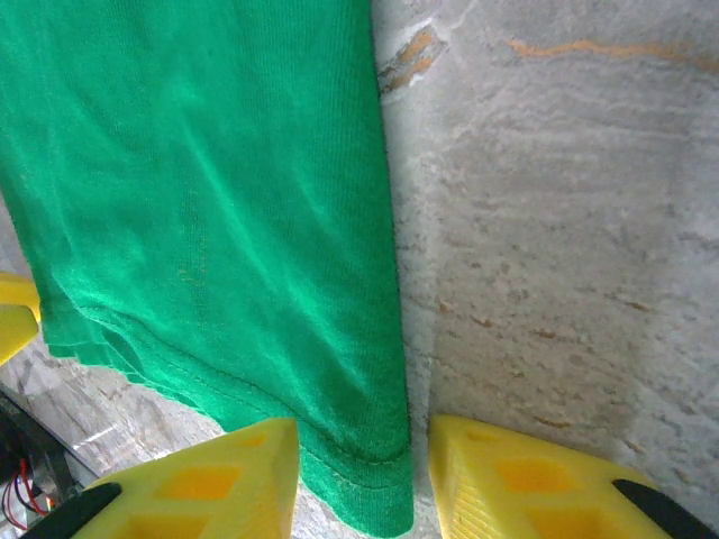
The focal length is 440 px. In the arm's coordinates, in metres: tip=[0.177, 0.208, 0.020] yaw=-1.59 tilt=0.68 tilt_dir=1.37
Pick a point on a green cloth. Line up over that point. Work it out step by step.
Green cloth: pixel (196, 185)
Spot straight below the gripper: (366, 436)
Offset right in the picture ≈ -0.054 m
Offset up in the picture ≈ 0.049 m
Picture right, in the arm's axes = (cos(yaw), sin(yaw)) = (cos(-1.59), sin(-1.59)) = (-0.019, -1.000)
Picture up, in the arm's axes = (-sin(yaw), cos(yaw)) = (1.000, -0.019)
Move = offset right × picture right + offset up × picture up = -0.054 × (-0.019, -1.000) + 0.049 × (1.000, -0.019) = (0.050, 0.053) m
New position = tip + move = (0.177, 0.208) + (0.050, 0.053) = (0.227, 0.261) m
Length of the move = √(0.050² + 0.053²) = 0.073 m
Lined up to begin with (within 0.02 m)? 0.073 ≥ 0.02, so no
